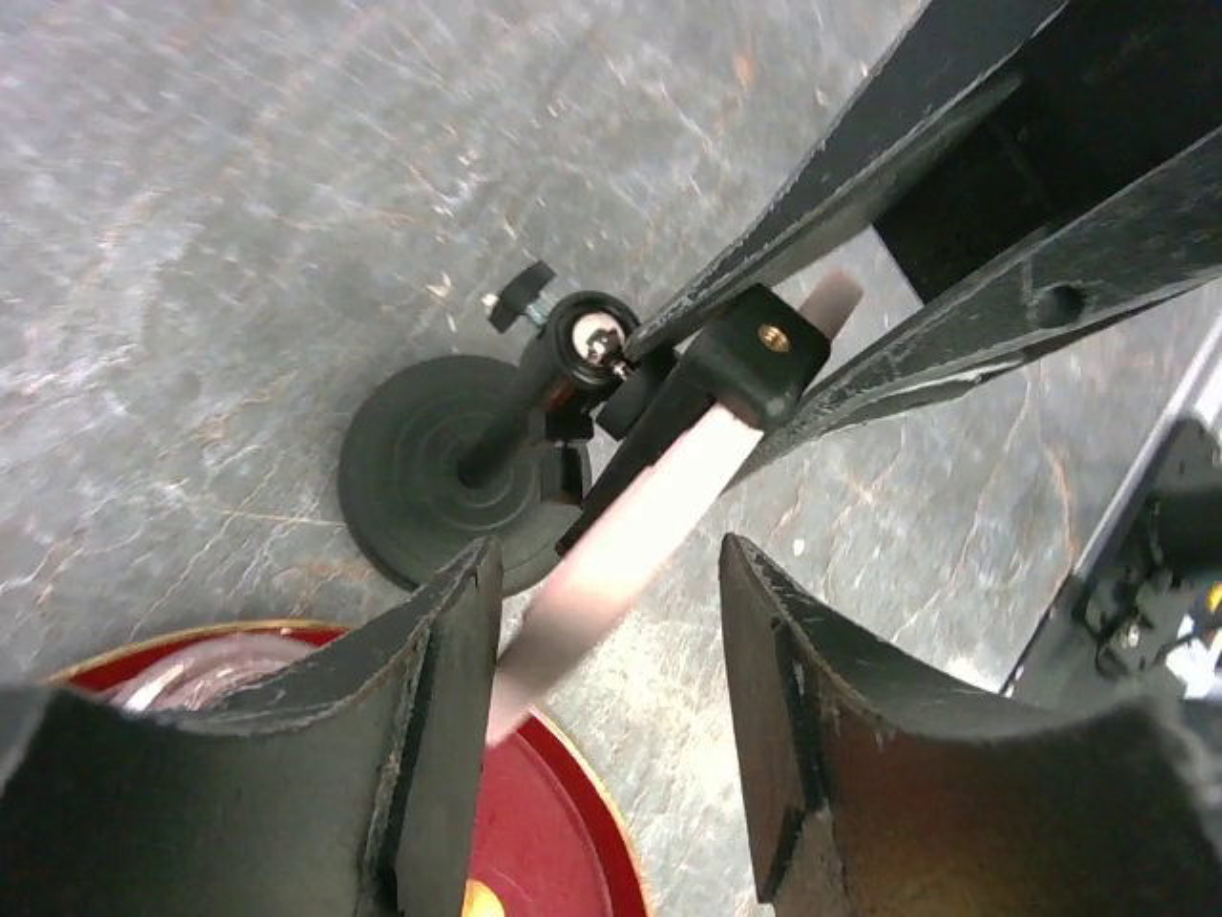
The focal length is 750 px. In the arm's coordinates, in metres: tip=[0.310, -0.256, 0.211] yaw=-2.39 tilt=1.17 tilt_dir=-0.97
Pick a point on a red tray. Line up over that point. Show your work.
Red tray: at (554, 851)
Where the gripper would land: (613, 554)
Gap right in the picture ≈ 0.041 m (as if seen from straight overhead; perspective puts the point's pixel left of the landing spot)
Gap up in the picture ≈ -0.098 m
Picture right, in the arm's axes = (cos(yaw), sin(yaw)) = (cos(-2.39), sin(-2.39)) = (-0.731, -0.683)
Picture up, in the arm's axes = (-sin(yaw), cos(yaw)) = (0.683, -0.731)
Move = gap right × picture right + gap up × picture up = 0.041 × (-0.731, -0.683) + (-0.098) × (0.683, -0.731) = (-0.097, 0.044) m
New position = tip + move = (0.310, -0.256) + (-0.097, 0.044) = (0.213, -0.212) m
Distance to move = √((-0.097)² + 0.044²) = 0.107 m
Lined up to begin with (within 0.02 m)? 0.107 ≥ 0.02, so no
